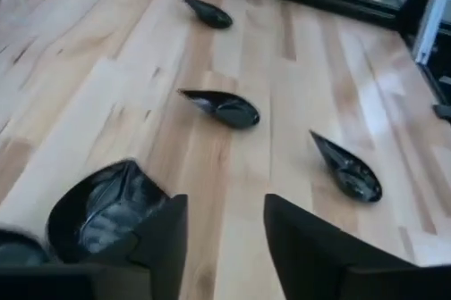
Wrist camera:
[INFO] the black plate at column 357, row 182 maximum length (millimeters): 93
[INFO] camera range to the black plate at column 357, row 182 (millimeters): 302
